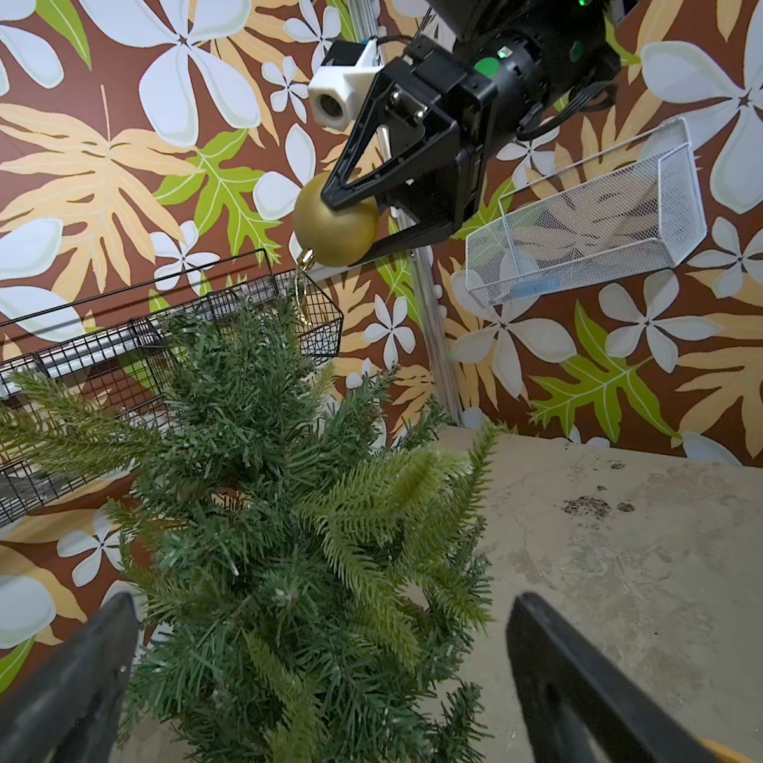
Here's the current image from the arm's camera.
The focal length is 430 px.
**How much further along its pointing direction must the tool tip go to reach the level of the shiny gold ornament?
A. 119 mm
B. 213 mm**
B

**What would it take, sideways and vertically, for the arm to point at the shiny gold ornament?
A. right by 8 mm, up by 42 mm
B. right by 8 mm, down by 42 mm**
A

